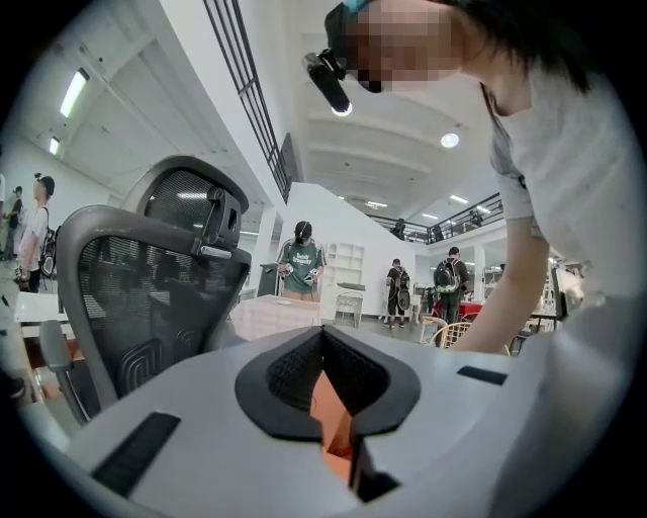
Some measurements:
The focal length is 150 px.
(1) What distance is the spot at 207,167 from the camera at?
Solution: Depth: 23.6 cm.
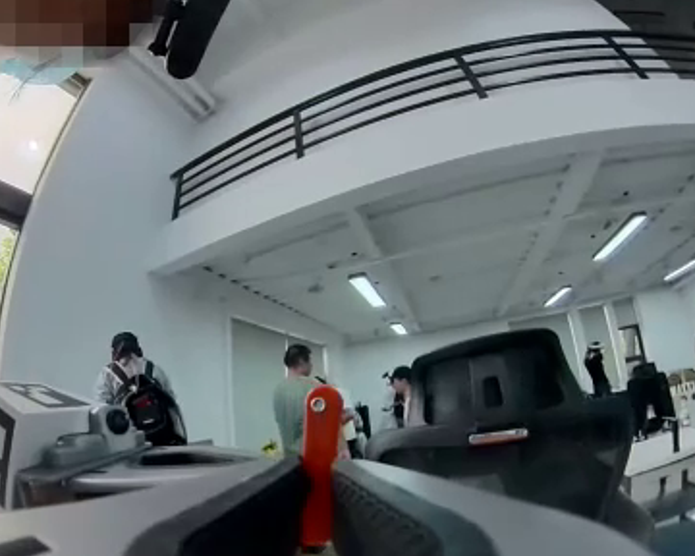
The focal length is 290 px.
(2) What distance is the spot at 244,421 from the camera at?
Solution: Depth: 315.6 cm.
